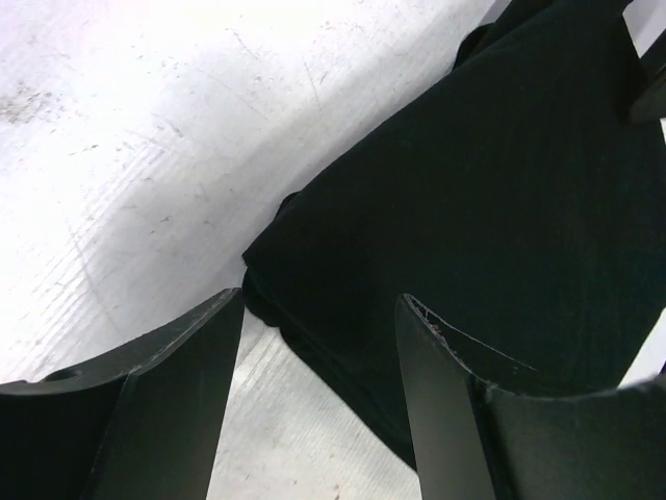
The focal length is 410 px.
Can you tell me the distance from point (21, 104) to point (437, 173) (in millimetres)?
185

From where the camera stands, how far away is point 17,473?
1.96 inches

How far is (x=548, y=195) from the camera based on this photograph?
0.24 m

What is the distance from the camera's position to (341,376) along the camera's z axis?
21.2 cm

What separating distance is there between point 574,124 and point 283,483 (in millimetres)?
264

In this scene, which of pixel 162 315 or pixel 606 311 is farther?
pixel 606 311

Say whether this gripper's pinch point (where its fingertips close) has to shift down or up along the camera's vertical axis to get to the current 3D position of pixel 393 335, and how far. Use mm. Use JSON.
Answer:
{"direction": "down", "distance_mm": 26}

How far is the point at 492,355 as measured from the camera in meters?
0.09

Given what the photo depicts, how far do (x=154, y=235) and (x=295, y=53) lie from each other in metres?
0.11

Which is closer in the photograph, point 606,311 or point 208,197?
point 208,197

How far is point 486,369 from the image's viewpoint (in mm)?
79

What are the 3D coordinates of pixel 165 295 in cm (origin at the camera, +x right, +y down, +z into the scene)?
(-7.3, 1.8, 18.0)

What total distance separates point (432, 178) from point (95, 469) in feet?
0.62

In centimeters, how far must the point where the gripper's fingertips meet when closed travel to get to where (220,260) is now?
6.2

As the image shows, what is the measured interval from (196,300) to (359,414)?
0.11 m

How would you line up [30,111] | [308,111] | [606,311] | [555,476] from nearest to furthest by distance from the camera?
[555,476] < [30,111] < [308,111] < [606,311]

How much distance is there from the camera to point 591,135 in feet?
0.82

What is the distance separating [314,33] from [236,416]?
0.618 feet

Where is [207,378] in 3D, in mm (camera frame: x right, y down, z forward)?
(-33, 33, 110)

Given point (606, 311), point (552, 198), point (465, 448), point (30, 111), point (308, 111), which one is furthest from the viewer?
point (606, 311)

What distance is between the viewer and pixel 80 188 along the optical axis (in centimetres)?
16.4

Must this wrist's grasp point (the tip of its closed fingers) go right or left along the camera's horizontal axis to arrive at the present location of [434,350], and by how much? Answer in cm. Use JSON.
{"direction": "right", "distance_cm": 2.8}

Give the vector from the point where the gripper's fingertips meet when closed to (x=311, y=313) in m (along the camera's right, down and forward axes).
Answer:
(-0.004, 0.011, 0.051)

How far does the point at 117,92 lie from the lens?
16.6 cm

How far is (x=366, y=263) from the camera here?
20.7 cm

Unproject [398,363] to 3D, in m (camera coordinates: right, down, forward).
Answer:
(0.036, 0.057, 0.217)
